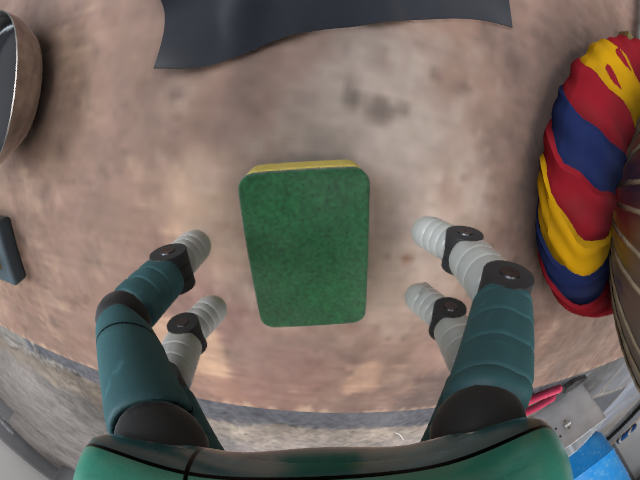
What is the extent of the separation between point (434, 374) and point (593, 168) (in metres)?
0.231

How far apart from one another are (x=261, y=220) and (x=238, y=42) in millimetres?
101

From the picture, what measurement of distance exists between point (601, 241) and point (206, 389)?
356 mm

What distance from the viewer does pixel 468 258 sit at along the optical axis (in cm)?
8.9

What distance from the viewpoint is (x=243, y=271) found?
0.618 feet

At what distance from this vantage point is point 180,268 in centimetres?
9.9

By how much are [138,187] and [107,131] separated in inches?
1.81

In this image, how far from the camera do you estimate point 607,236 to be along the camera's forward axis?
0.120 m

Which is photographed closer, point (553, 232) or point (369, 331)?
point (553, 232)

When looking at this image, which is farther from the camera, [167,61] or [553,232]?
[553,232]

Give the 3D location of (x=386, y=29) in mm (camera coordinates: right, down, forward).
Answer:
(38, -120, 128)

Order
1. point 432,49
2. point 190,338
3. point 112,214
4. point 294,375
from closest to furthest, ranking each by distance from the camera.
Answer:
point 190,338
point 432,49
point 112,214
point 294,375

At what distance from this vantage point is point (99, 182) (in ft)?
0.510

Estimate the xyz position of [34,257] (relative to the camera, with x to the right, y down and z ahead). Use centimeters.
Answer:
(-27.7, 1.7, 17.6)

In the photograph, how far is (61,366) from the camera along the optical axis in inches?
10.14

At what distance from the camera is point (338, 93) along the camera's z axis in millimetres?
144

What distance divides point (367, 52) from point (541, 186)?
14.2 centimetres

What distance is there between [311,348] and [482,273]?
0.174 metres

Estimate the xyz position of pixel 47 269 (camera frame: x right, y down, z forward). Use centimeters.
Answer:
(-26.0, 2.8, 18.2)

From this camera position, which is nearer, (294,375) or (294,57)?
(294,57)

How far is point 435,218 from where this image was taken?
0.396ft

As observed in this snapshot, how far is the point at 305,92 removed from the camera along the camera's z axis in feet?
0.470

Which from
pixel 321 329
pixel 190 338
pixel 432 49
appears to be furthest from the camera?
pixel 321 329
